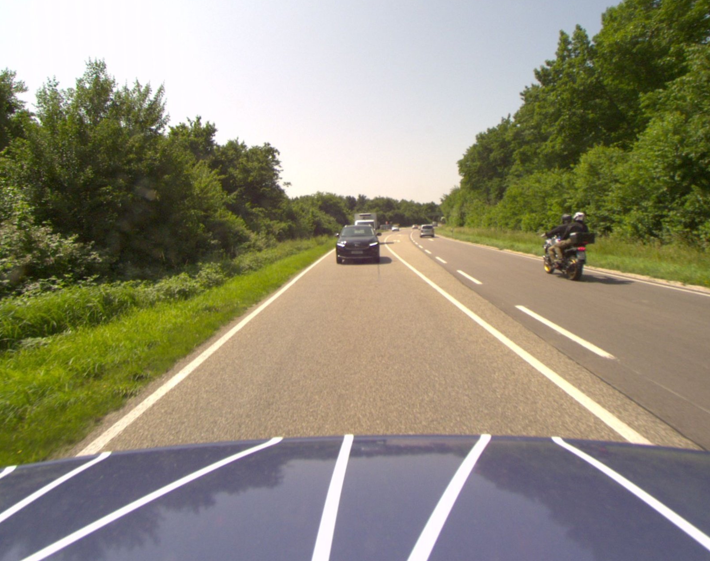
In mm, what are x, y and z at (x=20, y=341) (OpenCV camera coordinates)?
(-4511, 803, 5518)

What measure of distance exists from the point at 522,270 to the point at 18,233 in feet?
46.5

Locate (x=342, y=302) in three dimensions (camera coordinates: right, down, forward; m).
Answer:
(-0.29, 0.44, 9.16)

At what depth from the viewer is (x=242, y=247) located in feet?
72.5

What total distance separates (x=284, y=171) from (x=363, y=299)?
4102 cm

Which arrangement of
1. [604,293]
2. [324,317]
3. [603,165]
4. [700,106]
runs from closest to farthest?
[324,317], [604,293], [700,106], [603,165]

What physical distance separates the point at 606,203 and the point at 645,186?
2075 mm

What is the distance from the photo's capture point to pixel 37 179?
11.4m

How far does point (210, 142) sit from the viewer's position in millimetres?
33108

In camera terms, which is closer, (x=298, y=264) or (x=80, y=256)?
(x=80, y=256)

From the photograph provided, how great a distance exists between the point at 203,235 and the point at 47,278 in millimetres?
9770

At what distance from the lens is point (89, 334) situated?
6534 millimetres

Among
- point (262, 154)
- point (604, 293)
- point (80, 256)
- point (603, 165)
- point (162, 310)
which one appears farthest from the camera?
point (262, 154)

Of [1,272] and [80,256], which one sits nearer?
[1,272]

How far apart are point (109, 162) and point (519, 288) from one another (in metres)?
13.4

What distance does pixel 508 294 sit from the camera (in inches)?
366

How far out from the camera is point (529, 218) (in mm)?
31085

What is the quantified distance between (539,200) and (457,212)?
45111 mm

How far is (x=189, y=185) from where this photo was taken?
17.0m

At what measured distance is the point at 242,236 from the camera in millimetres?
26034

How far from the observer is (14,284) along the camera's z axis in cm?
892

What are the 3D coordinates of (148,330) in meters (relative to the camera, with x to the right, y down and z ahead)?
(-3.27, 0.76, 6.49)

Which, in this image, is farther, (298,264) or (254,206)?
(254,206)
